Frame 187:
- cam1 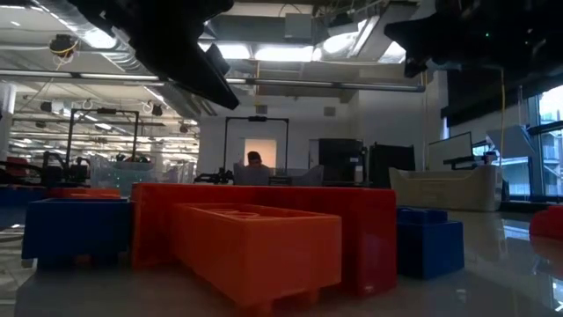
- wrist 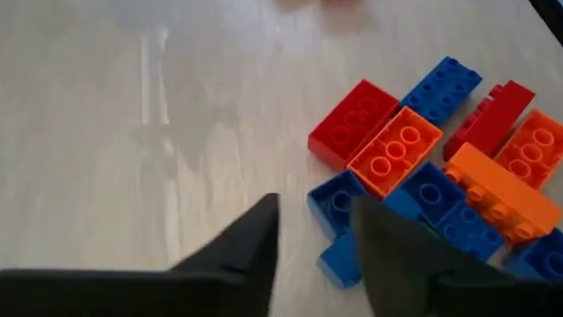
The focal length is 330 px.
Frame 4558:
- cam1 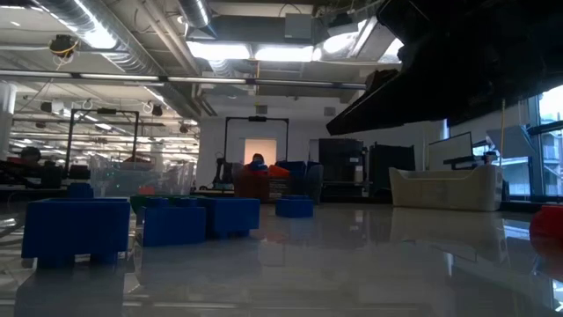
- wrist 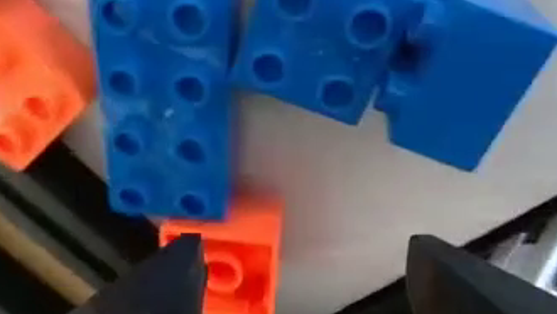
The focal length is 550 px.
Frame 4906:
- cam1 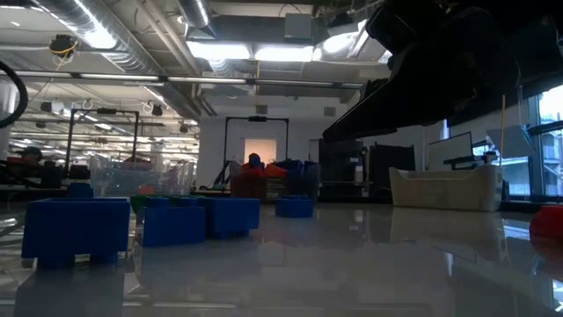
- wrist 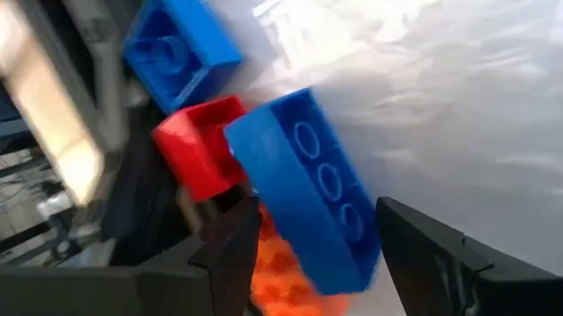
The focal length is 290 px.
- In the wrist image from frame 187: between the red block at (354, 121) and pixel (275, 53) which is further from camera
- Pixel (275, 53).
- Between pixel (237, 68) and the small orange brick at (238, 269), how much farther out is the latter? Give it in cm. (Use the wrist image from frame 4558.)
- About 2.7 cm.
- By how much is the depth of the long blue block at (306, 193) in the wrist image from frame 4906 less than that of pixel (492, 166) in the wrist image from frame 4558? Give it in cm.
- 6.5 cm.
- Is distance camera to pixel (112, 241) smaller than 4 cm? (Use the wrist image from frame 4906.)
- No.
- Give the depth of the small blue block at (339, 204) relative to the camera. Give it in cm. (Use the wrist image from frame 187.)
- About 20.2 cm.
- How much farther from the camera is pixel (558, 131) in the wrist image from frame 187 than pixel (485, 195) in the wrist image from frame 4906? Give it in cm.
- 12.7 cm.
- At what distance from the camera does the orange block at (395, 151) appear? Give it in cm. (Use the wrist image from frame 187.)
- About 21.6 cm.
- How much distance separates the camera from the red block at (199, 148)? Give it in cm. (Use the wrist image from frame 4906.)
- About 9.9 cm.
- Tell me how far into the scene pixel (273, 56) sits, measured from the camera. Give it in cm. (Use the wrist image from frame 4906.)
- About 10.9 cm.
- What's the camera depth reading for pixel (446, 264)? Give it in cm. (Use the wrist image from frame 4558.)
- About 8.8 cm.
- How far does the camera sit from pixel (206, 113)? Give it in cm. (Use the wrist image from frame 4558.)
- About 12.5 cm.
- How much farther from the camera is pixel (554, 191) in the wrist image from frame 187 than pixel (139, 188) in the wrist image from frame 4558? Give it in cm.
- 8.9 cm.
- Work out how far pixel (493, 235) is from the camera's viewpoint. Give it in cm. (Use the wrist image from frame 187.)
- About 19.2 cm.
